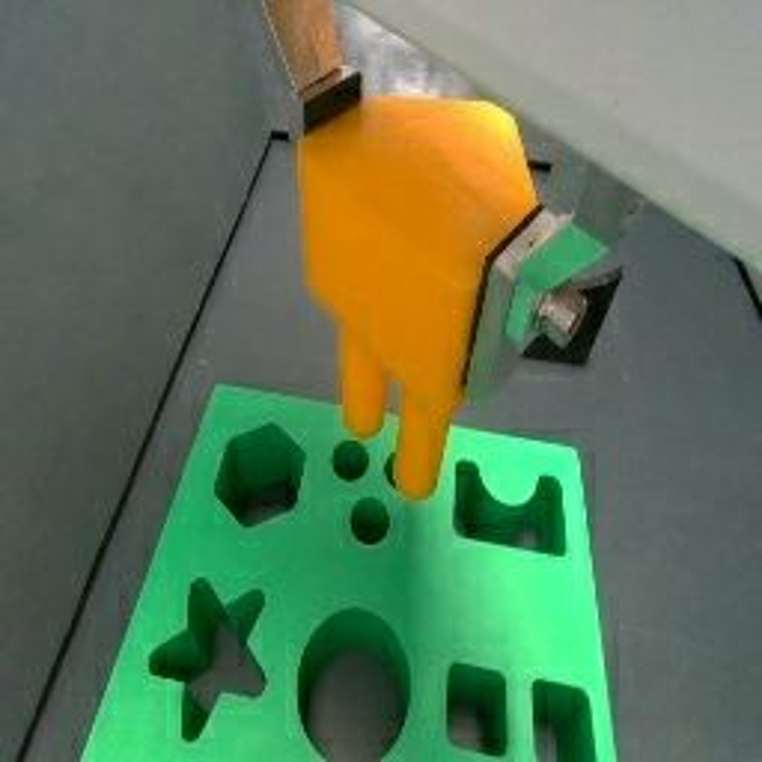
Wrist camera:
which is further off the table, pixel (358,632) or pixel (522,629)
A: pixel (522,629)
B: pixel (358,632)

A

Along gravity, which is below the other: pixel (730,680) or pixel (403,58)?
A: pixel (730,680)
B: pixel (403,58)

A

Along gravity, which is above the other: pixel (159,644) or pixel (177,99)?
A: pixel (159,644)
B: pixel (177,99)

B

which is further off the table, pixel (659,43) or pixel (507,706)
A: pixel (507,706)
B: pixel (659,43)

B

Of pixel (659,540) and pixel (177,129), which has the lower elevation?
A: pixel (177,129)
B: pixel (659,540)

B

